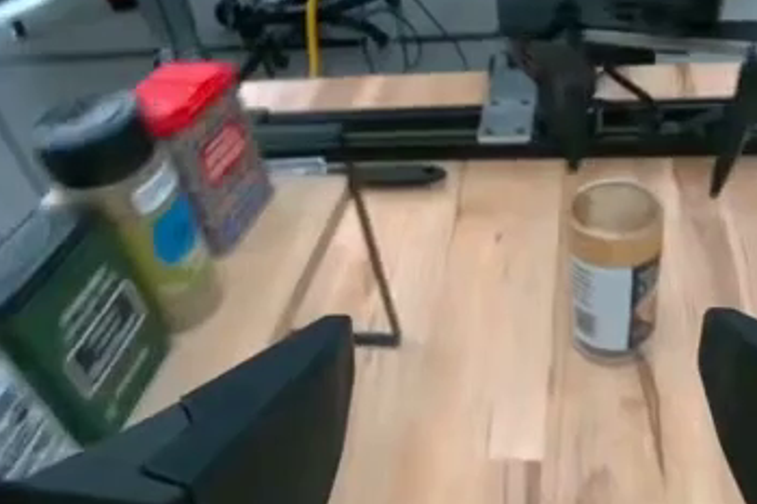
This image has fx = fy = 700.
The tan-topped jar @ (615,269) is how far from the camera in inches? Reply in plain English.
16.5 inches or so.

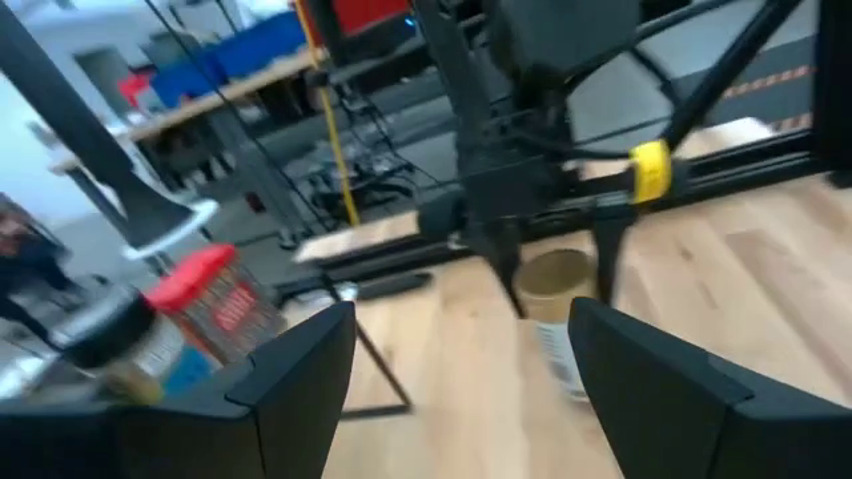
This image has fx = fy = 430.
The jar @ (559,300) is how far from the camera in inches? Reply in plain English.
11.5 inches or so.

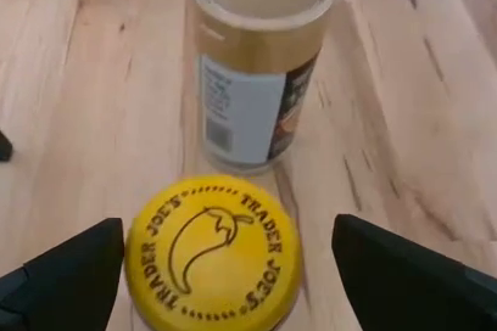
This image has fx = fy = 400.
The yellow-topped jar @ (213,264) is how far from the camera in inches? Reply in plain English.
4.1 inches or so.

